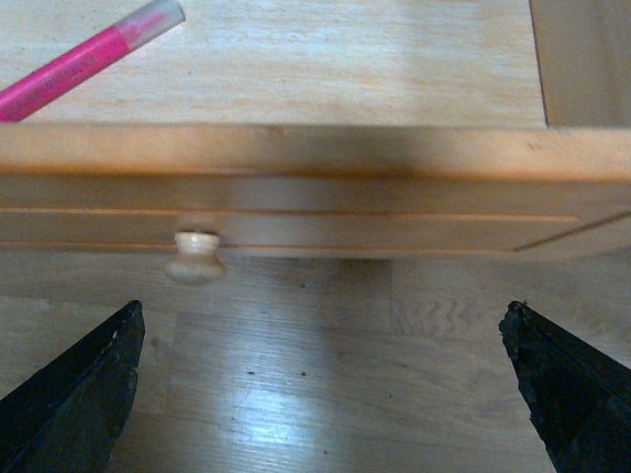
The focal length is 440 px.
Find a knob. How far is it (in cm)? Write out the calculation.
Pixel: (195, 266)
Endpoints: (195, 232), (195, 284)
Apparent span = 284 - 232 = 52 px
Actual span ≈ 2.0 cm
Distance = focal length × actual span / apparent span = 440 × 2.0 / 52 = 16.9 cm
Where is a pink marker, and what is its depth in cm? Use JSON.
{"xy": [11, 105], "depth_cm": 22.2}
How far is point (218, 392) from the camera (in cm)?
47.0
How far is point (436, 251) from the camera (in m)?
0.21
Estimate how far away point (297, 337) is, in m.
0.48
